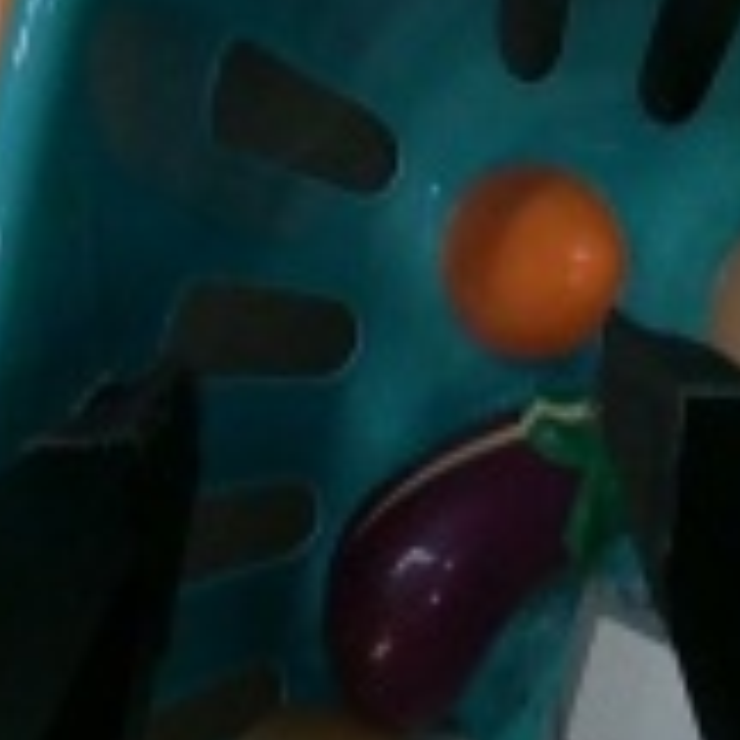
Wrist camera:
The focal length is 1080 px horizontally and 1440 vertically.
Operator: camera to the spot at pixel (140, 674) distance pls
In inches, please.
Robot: Looks like 5 inches.
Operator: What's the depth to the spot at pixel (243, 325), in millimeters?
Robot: Looks like 207 millimeters.
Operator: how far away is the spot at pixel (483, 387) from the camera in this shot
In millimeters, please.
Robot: I'd say 247 millimeters.
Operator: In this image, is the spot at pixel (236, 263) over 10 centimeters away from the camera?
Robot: Yes.
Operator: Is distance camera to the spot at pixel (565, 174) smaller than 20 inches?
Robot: Yes.
